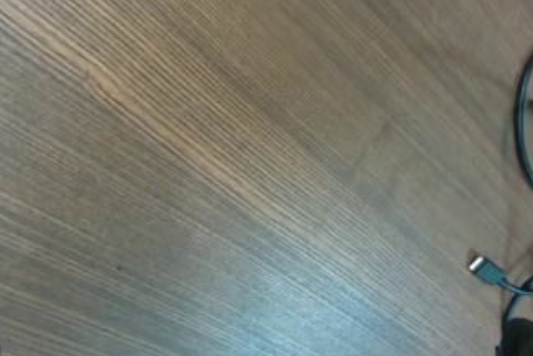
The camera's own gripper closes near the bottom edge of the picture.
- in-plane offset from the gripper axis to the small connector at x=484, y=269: right: 18.2cm and down: 19.2cm
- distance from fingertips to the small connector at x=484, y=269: 37.0cm
